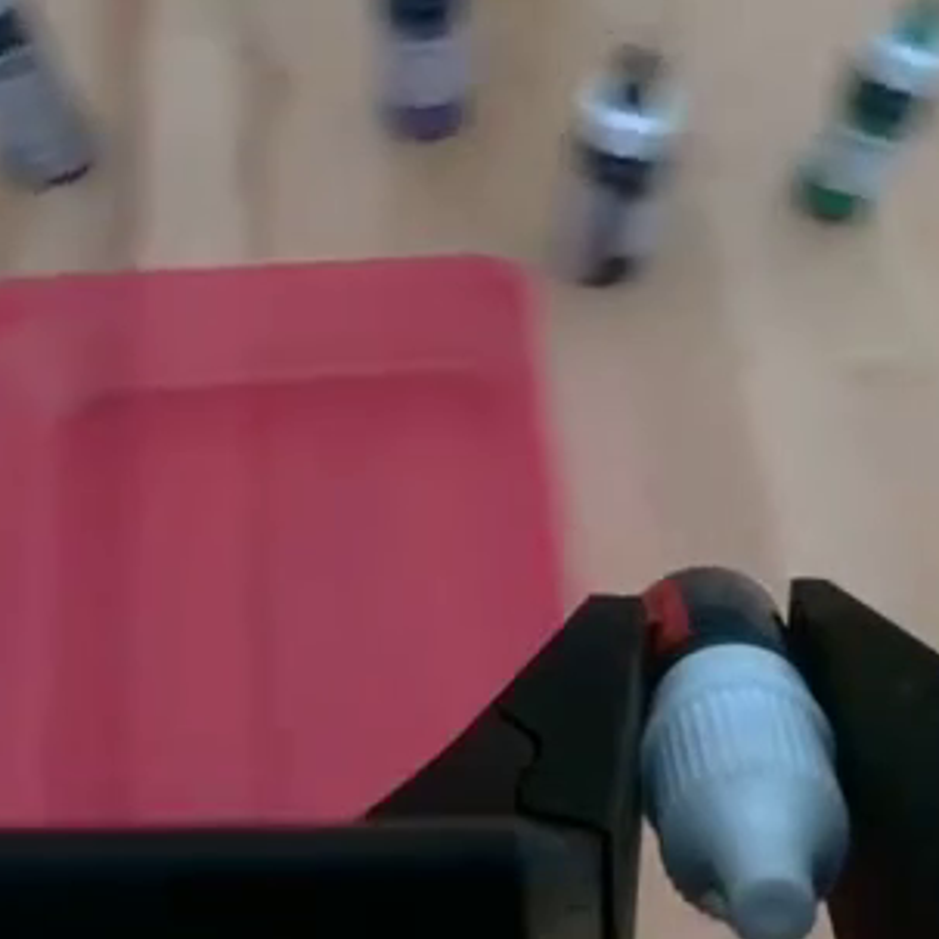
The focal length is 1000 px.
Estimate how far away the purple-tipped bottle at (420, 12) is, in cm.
37.3
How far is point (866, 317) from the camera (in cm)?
42.3
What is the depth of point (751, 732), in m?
0.078
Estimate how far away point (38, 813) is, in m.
0.311
